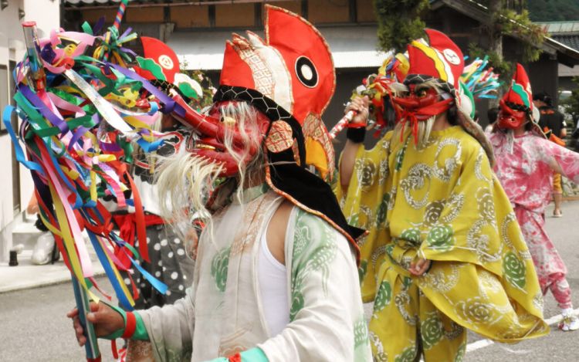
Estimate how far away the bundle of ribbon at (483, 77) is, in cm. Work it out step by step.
Endpoints: (487, 55), (487, 99)
Real span ≈ 29.9 cm
Apparent span = 99 − 55 = 44 px
Focal length ≈ 890 px
Depth = focal length × real span / apparent span = 890 × 29.9 / 44 = 604.8 cm
